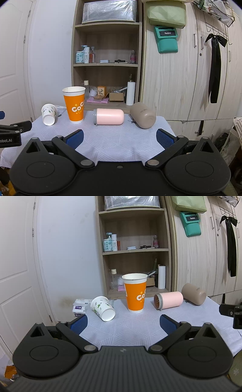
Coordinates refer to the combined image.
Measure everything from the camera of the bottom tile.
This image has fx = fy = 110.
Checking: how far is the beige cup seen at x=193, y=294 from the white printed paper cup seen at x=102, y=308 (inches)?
14.4in.
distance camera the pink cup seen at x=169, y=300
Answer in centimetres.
39.6cm.
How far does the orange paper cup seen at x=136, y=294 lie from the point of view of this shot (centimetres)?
38.1cm.
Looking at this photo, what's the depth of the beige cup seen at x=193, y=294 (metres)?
0.401m.
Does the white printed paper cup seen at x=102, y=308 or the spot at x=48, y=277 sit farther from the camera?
The spot at x=48, y=277.
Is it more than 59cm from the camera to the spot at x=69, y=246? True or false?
True.
